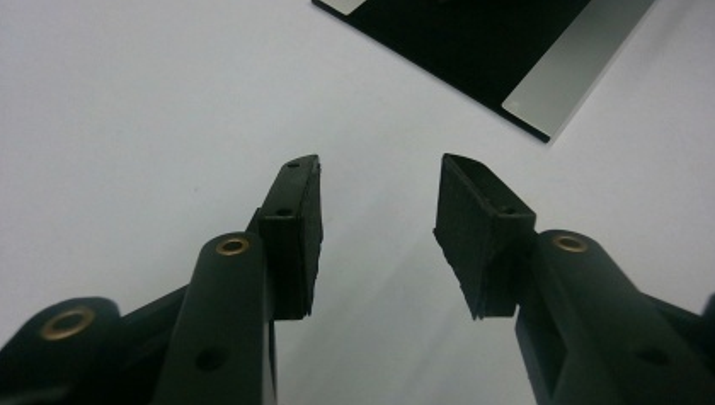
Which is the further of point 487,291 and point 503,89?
point 503,89

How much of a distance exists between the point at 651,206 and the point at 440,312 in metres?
0.115

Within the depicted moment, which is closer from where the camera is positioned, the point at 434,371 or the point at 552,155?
the point at 434,371

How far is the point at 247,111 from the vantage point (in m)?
0.192

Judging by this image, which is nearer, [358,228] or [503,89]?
[358,228]

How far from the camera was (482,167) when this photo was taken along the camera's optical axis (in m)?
0.102

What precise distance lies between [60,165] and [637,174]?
0.922 ft

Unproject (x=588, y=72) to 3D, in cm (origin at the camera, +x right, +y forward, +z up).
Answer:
(13.1, 20.8, 7.4)

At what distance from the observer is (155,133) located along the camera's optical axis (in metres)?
0.186

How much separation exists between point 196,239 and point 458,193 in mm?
118

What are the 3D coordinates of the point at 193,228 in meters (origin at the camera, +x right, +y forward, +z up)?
(-0.073, 0.163, -0.012)

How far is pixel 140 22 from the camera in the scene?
222 millimetres

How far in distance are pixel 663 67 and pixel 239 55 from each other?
0.799 ft

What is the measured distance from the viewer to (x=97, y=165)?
0.177 meters

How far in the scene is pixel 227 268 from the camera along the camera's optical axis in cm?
6.9

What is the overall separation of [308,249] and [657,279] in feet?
0.514

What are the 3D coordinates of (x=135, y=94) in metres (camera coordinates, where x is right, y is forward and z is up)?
(-0.120, 0.197, 0.058)

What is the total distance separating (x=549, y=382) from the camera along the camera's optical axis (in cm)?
6.7

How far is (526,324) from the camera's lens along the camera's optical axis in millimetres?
77

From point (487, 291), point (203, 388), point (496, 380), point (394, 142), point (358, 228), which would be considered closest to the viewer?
point (203, 388)

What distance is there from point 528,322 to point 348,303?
8.5cm

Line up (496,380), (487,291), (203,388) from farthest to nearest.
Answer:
(496,380) → (487,291) → (203,388)

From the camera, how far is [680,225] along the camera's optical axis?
0.549 ft
